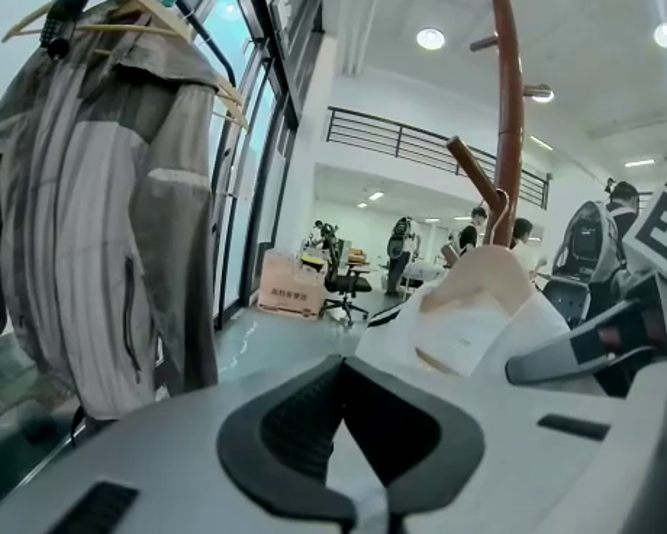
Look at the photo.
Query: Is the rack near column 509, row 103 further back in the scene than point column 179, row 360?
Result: No.
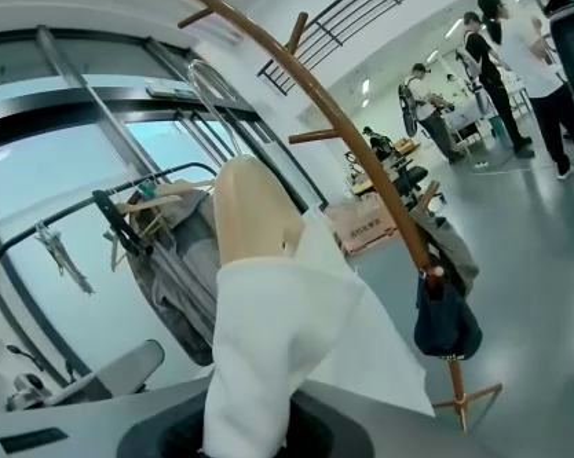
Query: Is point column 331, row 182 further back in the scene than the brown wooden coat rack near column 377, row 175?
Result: Yes.
